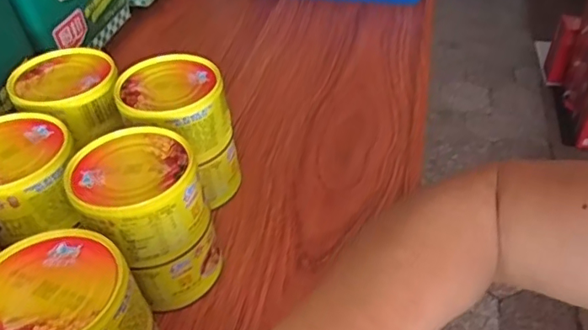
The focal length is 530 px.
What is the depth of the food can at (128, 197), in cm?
31.9
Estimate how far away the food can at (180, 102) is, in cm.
37.9
